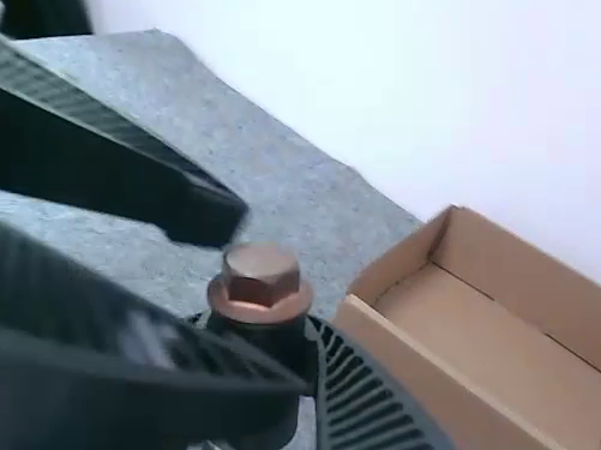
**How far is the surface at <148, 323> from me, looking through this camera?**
8.7 cm

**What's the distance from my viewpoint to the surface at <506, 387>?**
40.7 cm

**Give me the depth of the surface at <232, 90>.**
67.4 cm

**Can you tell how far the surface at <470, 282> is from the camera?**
48.5 cm

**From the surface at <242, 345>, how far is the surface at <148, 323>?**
3.3 cm

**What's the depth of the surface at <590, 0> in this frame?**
40.3 cm

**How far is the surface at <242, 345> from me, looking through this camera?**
11.6 cm

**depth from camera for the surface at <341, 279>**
45.3 cm

